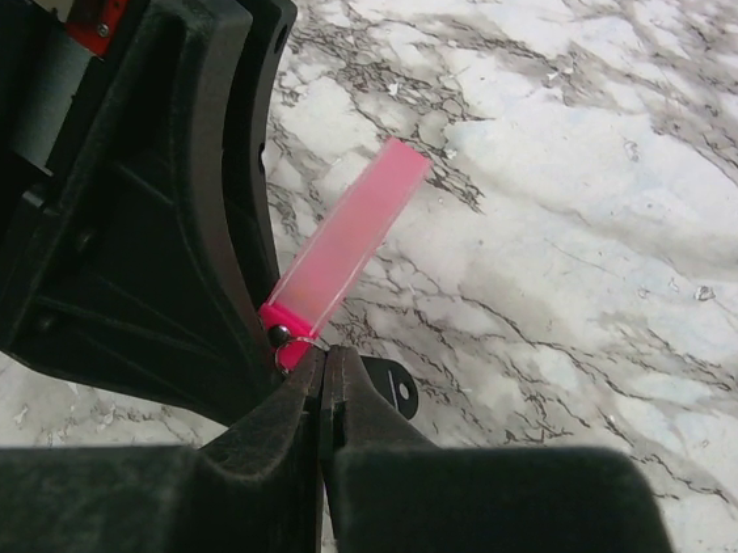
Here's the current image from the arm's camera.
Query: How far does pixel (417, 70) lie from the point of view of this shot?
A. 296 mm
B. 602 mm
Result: A
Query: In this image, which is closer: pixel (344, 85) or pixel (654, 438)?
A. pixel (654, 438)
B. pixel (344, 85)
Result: A
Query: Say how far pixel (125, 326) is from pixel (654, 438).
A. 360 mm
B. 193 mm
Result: B
